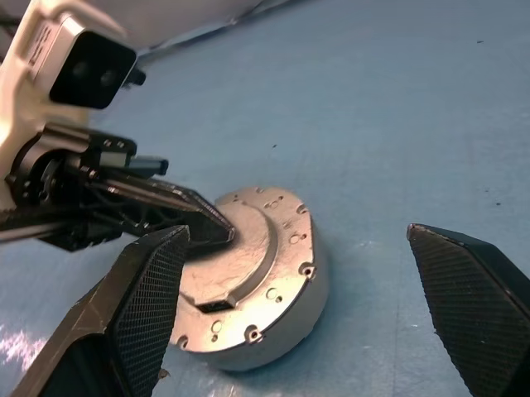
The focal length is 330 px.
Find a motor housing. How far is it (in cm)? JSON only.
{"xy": [277, 335], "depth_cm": 13.8}
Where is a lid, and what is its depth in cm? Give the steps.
Position in the image: (286, 217)
Opposite edges: (215, 365), (297, 197)
Size in pixels = √((297 − 215)² + (365 − 197)²) = 187 px
True size ≈ 9.0 cm
Depth = focal length × true size / size in pixels = 330 × 9.0 / 187 = 15.9 cm
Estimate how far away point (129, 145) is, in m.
0.166
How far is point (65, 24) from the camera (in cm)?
13.2
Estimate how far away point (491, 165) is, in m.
0.201
